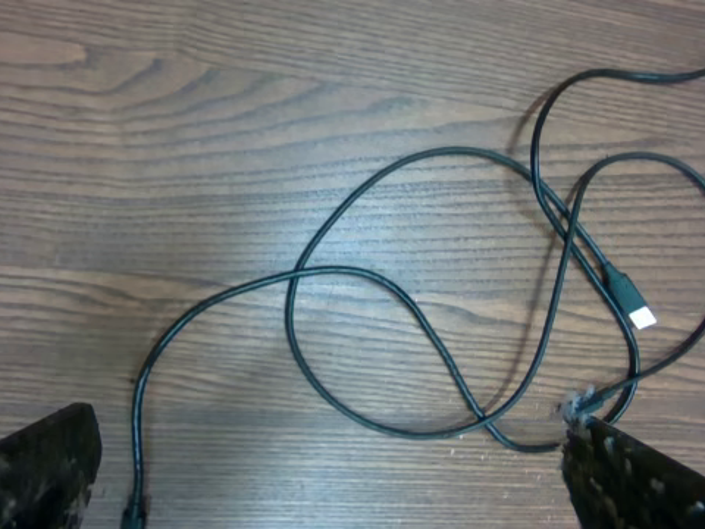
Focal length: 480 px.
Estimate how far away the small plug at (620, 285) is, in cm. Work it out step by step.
True size: about 4.8 cm
Opposite edges: (606, 263), (646, 326)
Apparent size = sqrt((646 - 606)^2 + (326 - 263)^2) = 75 px
Distance = focal length * true size / apparent size = 480 * 4.8 / 75 = 30.7 cm
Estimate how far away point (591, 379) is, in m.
0.308
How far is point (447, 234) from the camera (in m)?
0.293
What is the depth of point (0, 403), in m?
0.245
